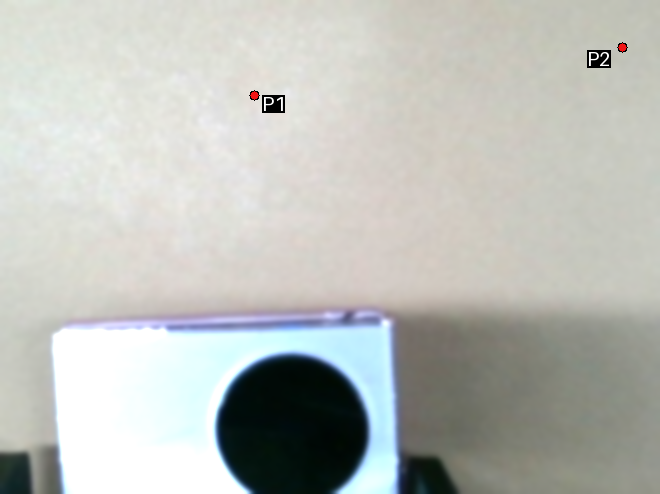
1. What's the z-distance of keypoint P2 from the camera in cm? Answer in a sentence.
I'd say 15.5 cm.
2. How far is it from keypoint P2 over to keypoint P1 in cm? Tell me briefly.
Around 8.7 cm.
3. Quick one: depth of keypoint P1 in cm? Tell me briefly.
Around 15.3 cm.
